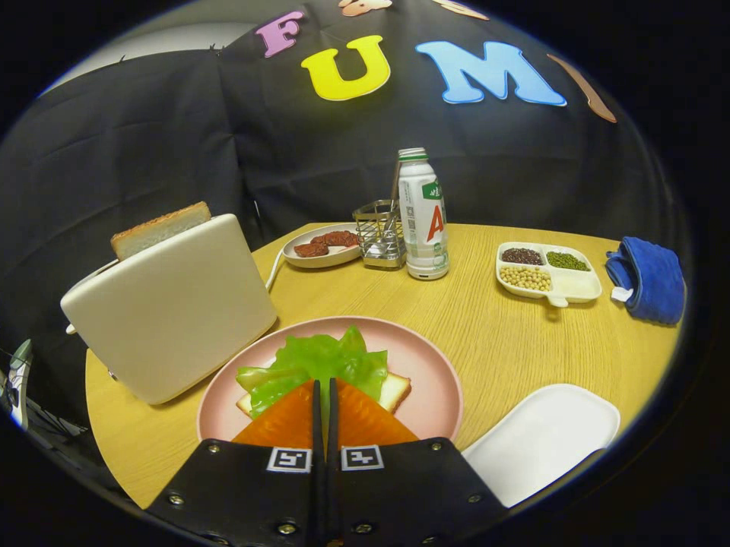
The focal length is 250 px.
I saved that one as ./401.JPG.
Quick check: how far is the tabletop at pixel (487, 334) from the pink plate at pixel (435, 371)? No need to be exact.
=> About 9 cm
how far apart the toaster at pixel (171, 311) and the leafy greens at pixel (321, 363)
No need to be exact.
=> About 15 cm
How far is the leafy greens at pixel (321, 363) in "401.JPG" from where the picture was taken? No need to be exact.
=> About 16 cm
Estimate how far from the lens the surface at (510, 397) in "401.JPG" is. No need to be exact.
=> About 16 cm
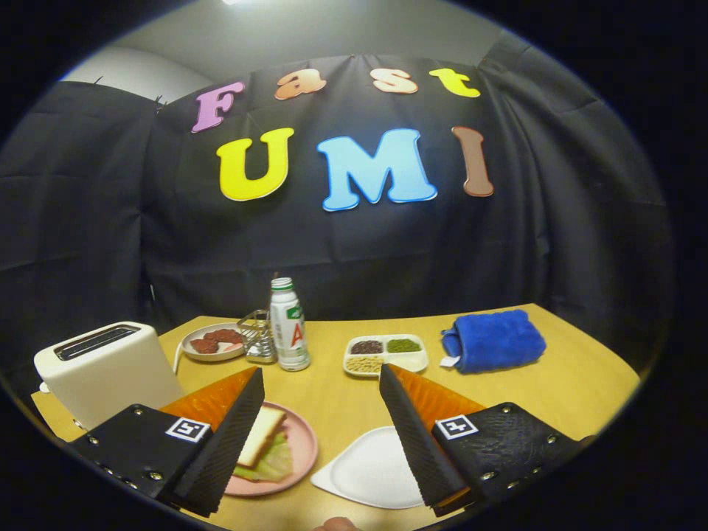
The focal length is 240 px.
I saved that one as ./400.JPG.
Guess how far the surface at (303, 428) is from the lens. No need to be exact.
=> About 23 cm
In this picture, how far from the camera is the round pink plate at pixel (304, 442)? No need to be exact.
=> About 21 cm
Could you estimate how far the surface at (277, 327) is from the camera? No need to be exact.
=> About 40 cm
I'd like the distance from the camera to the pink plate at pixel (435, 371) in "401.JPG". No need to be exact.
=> About 18 cm
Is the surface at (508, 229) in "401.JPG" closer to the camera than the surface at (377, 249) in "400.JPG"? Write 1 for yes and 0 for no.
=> 1
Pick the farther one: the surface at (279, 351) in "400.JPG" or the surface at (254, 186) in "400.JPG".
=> The surface at (254, 186) in "400.JPG"
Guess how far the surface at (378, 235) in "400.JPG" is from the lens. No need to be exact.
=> About 75 cm
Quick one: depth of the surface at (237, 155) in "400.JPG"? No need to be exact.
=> About 76 cm
